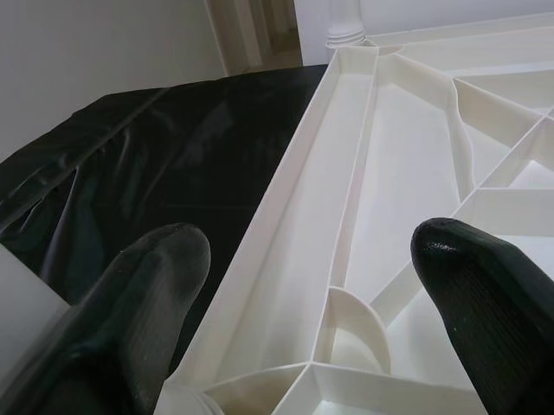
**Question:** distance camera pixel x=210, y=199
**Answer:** It's about 29.6cm away.

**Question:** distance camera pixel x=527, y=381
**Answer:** It's about 6.0cm away.

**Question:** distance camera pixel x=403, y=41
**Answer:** It's about 38.3cm away.

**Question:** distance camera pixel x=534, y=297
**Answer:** It's about 6.0cm away.

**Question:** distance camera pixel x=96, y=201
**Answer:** It's about 34.8cm away.

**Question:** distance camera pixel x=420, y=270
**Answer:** It's about 9.9cm away.

